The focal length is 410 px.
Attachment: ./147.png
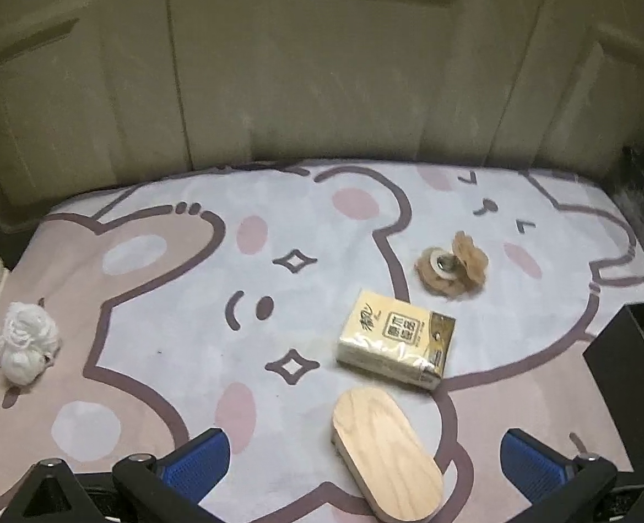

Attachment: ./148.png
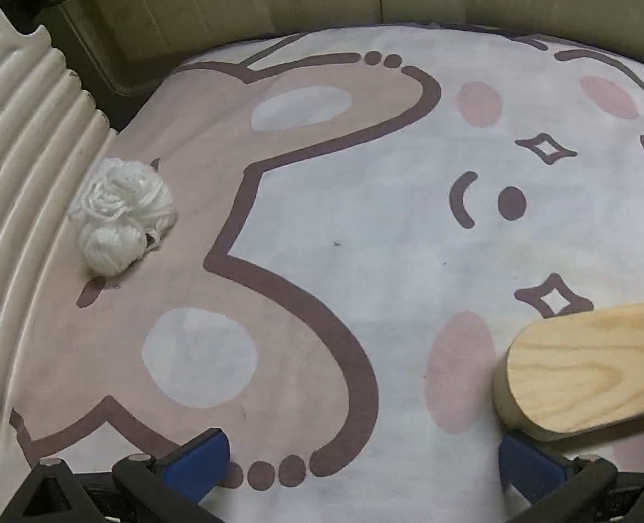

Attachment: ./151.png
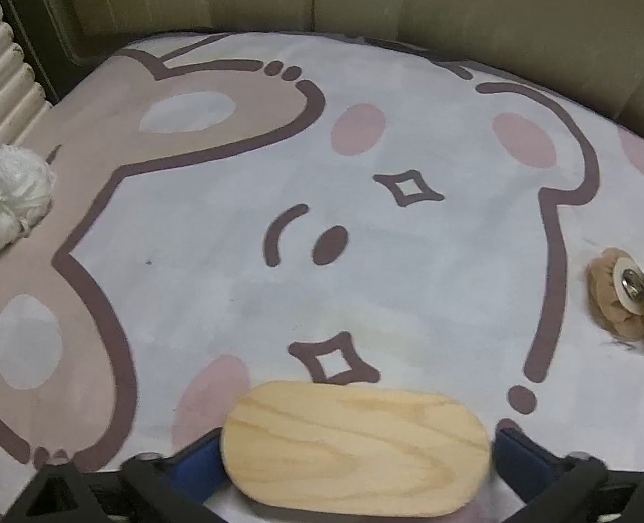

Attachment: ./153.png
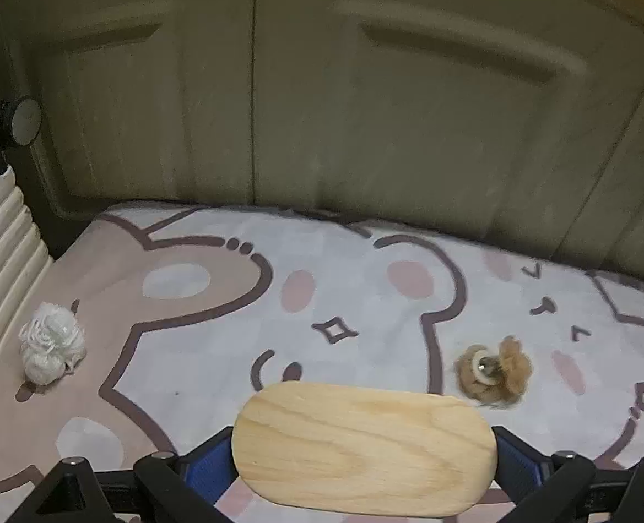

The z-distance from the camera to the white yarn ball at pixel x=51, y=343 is 26.5 cm.
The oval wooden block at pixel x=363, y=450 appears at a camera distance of 11.6 cm.
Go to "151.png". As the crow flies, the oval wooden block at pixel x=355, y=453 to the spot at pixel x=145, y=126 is 23.9 cm.
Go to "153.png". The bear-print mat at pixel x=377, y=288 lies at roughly 36.5 cm from the camera.
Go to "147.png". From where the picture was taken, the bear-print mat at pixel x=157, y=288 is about 33.1 cm away.
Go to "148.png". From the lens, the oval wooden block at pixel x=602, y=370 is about 12.0 cm away.
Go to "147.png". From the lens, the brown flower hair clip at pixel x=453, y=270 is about 33.0 cm away.
